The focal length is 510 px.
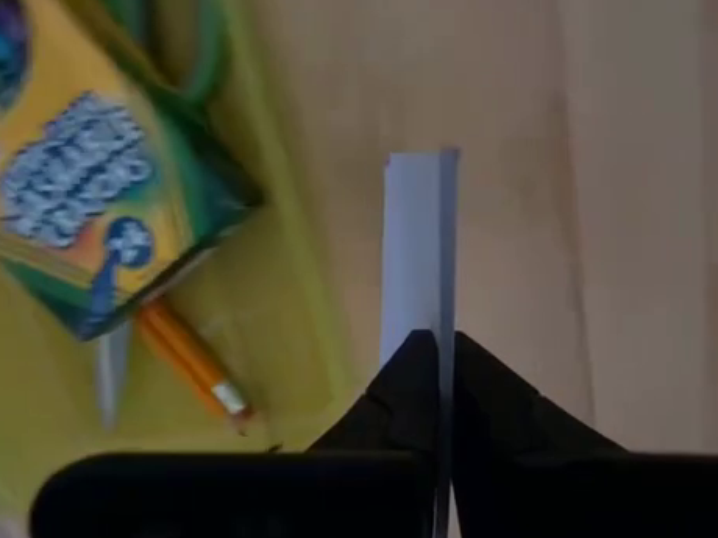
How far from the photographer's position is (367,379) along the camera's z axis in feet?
0.672

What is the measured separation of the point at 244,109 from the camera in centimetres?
17.9

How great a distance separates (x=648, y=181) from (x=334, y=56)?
12.0 cm

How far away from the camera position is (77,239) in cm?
15.8

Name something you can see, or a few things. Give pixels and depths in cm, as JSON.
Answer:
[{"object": "orange pencil", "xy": [186, 359], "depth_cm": 20.2}, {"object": "yellow-green crayon box", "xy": [49, 144], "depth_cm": 15.1}, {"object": "green-handled scissors", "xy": [192, 50], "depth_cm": 17.3}]

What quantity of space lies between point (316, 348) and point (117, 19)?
133 mm

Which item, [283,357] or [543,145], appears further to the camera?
[283,357]

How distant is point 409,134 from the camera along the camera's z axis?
0.583ft

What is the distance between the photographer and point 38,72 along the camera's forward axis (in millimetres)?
145

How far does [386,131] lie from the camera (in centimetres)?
17.8

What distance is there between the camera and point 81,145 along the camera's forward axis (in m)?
0.150

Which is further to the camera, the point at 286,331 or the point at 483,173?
the point at 286,331

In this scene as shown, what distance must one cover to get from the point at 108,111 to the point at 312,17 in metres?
0.071

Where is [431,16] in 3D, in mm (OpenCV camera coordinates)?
(24, -84, 166)

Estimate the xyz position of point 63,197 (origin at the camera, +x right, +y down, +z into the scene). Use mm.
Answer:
(-87, -21, 155)

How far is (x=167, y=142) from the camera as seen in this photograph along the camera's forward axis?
0.484ft

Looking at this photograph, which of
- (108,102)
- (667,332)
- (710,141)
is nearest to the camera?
(108,102)

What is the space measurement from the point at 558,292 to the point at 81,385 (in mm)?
196
